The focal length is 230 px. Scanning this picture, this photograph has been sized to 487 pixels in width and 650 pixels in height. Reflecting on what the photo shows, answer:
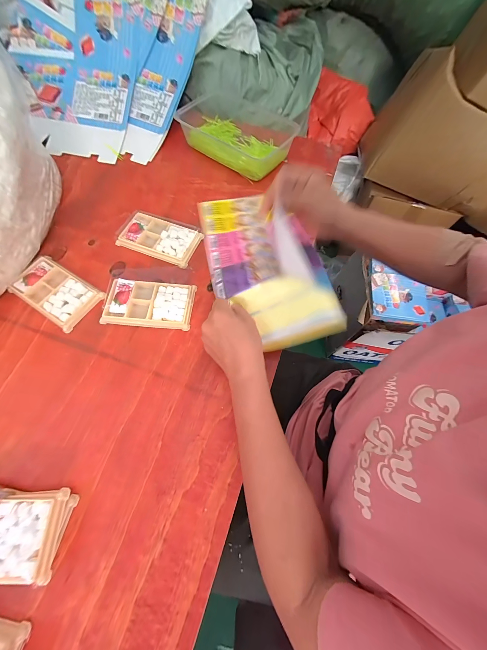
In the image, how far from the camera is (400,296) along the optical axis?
68.8 cm

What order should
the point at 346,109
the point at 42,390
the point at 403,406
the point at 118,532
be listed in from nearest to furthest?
the point at 403,406
the point at 118,532
the point at 42,390
the point at 346,109

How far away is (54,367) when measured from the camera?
0.34m

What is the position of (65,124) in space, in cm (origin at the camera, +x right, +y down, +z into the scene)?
(-38.9, -43.9, 51.4)

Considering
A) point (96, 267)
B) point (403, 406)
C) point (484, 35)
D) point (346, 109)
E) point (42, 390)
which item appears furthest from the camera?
point (346, 109)

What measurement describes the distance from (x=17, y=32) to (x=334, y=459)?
3.351 ft

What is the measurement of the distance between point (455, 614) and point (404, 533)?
0.04 m

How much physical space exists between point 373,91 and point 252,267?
3.530 ft

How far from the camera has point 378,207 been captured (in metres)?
0.85

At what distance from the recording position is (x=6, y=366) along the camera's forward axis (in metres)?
0.34

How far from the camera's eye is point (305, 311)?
0.33 meters

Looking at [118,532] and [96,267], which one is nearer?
[118,532]

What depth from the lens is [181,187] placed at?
1.583 ft

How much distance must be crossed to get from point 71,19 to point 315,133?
752 mm

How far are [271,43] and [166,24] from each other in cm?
27.3

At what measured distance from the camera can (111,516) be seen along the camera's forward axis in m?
0.27

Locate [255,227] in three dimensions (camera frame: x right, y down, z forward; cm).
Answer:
(2.2, -18.2, 43.9)

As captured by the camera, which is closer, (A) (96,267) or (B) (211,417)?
(B) (211,417)

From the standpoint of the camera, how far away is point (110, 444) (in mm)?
299

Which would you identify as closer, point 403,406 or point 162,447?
point 403,406

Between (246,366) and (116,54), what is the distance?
0.72m

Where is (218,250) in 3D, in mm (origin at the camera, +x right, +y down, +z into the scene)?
(-45, -135, 425)

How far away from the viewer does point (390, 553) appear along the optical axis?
0.17 meters
